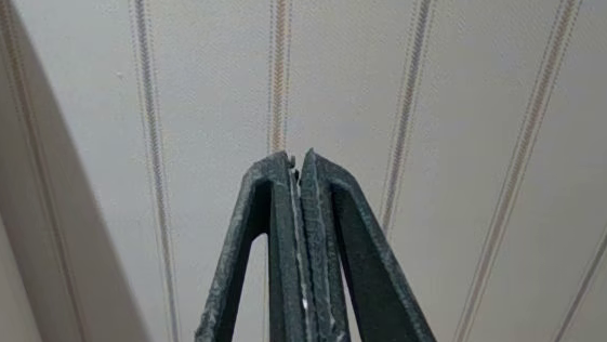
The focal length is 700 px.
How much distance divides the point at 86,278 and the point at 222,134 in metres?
0.276

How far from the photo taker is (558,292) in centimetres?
77.4

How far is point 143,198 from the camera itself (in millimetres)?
706

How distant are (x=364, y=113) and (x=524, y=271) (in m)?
0.267

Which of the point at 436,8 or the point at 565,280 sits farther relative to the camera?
the point at 565,280

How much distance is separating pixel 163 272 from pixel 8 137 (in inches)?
9.07

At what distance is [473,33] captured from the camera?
1.921 ft

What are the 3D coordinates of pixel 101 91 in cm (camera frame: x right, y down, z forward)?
(-18.5, -7.2, 62.3)

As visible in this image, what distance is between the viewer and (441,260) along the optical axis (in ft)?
2.455

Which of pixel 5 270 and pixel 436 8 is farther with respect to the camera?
pixel 5 270

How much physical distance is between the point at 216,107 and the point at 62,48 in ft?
0.478

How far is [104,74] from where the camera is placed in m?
0.612

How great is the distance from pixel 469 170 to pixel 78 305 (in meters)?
0.483

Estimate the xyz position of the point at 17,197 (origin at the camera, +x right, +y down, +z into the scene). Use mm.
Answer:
(-300, 27, 705)

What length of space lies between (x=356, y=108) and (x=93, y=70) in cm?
23.7

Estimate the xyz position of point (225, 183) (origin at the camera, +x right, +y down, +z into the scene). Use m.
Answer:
(-0.079, 0.013, 0.694)

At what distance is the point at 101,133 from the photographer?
0.654 meters

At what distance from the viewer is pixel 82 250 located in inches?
29.84

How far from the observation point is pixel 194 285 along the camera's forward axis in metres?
0.793

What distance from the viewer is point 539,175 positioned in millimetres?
675

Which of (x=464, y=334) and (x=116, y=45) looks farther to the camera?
(x=464, y=334)
